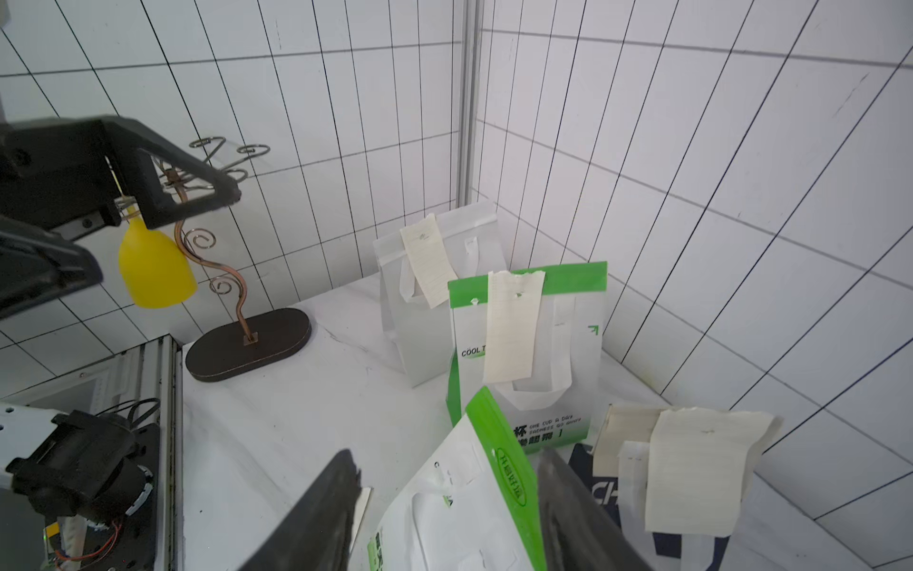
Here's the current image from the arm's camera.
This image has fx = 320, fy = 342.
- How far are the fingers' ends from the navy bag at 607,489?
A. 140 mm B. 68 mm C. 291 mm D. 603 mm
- C. 291 mm
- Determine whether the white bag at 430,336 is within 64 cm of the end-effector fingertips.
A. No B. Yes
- B. Yes
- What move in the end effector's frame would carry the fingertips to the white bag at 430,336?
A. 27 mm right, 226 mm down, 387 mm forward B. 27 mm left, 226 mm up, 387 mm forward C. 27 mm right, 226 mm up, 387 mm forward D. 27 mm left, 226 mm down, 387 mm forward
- D. 27 mm left, 226 mm down, 387 mm forward
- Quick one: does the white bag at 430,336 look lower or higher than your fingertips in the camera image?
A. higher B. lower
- A. higher
